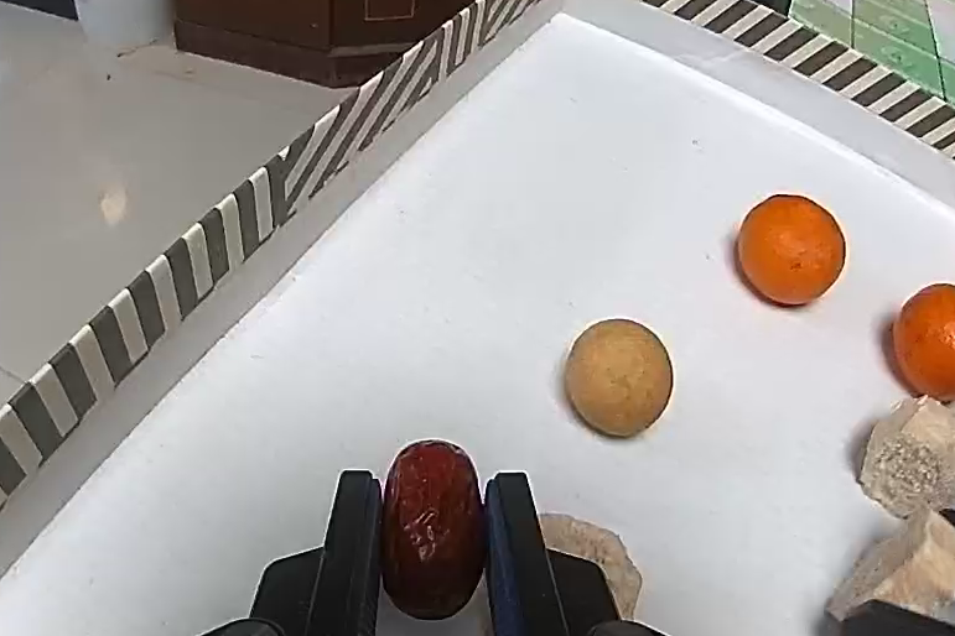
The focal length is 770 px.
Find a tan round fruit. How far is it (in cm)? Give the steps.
Position in the image: (619, 365)
Edge pixels: (579, 337), (658, 417)
Size in pixels = sqrt((658 - 579)^2 + (417 - 337)^2) = 112 px
Physical size: about 2.4 cm
Distance from the camera = focal length * physical size / size in pixels = 770 * 2.4 / 112 = 16.5 cm
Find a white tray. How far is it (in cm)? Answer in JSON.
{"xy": [564, 159], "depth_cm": 22.4}
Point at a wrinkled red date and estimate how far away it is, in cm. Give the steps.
Position in the image: (434, 516)
Edge pixels: (433, 441), (433, 618)
Size in pixels = 618 - 441 = 177 px
Physical size: about 2.8 cm
Distance from the camera = focal length * physical size / size in pixels = 770 * 2.8 / 177 = 12.2 cm
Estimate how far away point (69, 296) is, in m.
1.145
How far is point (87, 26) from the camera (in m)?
1.627
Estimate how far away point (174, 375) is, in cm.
15.4
